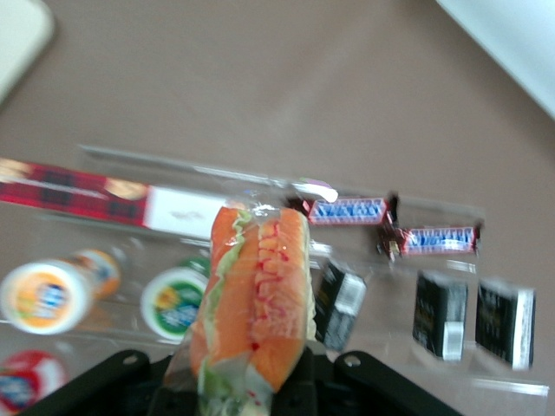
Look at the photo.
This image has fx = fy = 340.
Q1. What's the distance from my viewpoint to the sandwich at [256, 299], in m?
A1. That's 0.11 metres.

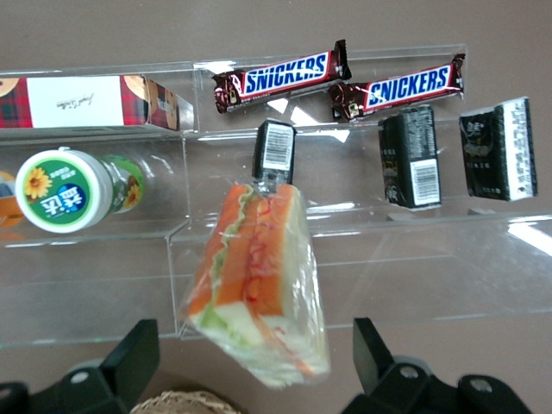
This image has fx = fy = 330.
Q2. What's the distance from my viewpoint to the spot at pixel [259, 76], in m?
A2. That's 0.33 metres.

